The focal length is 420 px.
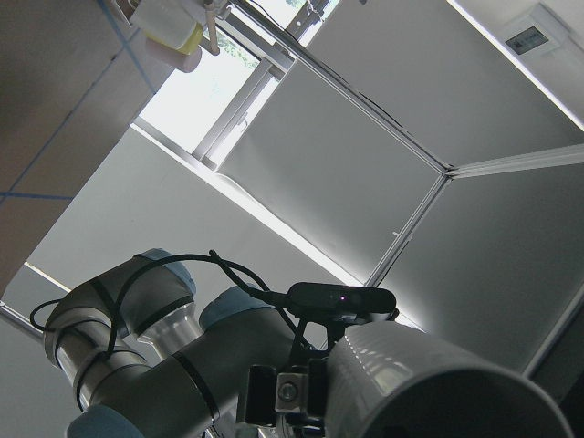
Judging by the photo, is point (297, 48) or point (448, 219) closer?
point (297, 48)

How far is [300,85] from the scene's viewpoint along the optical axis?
2.552m

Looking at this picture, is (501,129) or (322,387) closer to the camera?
(322,387)

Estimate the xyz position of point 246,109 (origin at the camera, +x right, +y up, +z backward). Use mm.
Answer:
(-292, 714, -2716)

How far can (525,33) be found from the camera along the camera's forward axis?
7.647ft

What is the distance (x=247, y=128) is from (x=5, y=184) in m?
1.786

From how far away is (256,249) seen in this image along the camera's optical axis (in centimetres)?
250.3

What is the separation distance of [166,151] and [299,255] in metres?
0.978

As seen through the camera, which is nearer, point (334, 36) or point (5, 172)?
point (5, 172)

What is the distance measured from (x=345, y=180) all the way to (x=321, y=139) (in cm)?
28.8

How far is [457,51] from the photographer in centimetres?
267.8

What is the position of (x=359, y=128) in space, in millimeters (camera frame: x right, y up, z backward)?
(406, 569, -2589)

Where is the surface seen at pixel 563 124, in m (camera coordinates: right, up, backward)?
(1.791, 0.641, -2.793)

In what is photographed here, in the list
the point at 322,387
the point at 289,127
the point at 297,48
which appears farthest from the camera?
the point at 289,127

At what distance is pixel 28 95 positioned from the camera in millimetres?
705

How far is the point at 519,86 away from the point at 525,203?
0.763 metres

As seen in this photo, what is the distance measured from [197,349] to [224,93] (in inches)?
98.29

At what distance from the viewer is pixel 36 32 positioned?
2.021 feet

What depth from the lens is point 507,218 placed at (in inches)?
109.32

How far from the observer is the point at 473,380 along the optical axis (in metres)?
0.192

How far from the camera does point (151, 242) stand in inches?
95.65

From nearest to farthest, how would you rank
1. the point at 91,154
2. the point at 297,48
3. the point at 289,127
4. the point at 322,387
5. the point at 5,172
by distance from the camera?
the point at 322,387, the point at 5,172, the point at 91,154, the point at 297,48, the point at 289,127

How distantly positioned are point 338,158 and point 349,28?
0.807 m
